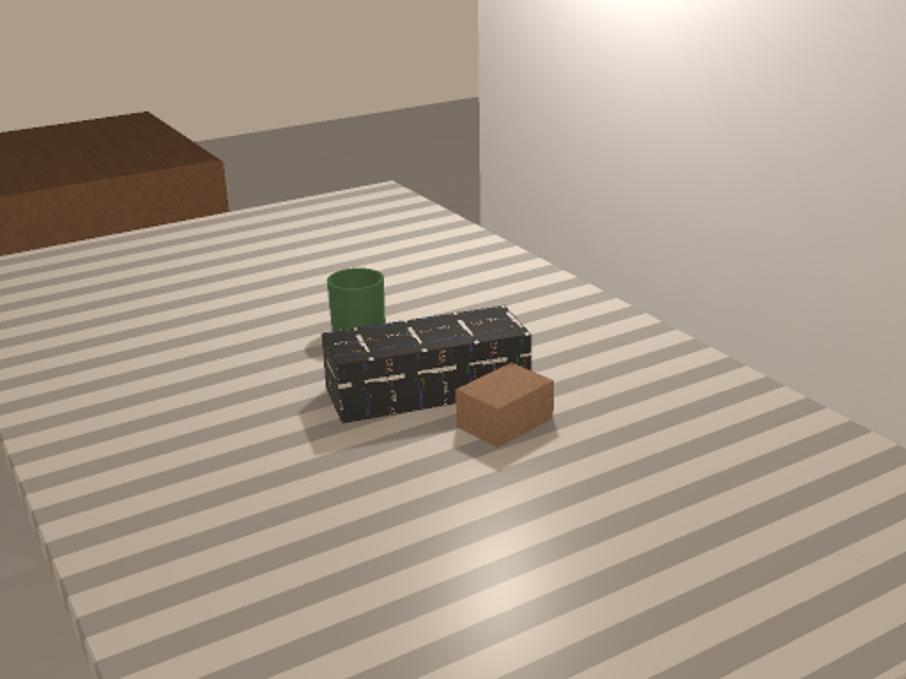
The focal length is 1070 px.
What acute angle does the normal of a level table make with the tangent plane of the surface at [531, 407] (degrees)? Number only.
0
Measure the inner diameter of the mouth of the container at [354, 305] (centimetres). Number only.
6.1
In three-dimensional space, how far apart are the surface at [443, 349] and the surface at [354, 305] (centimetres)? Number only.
18.2
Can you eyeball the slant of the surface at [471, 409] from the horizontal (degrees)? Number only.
89
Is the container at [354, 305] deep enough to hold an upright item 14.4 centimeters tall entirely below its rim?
Nope.
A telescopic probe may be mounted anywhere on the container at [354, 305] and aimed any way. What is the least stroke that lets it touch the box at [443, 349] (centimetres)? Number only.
9.1
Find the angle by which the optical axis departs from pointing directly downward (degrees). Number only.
64
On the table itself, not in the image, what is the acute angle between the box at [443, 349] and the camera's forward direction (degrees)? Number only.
73
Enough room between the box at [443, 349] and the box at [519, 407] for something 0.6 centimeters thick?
Yep.
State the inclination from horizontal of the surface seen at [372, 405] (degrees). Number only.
90
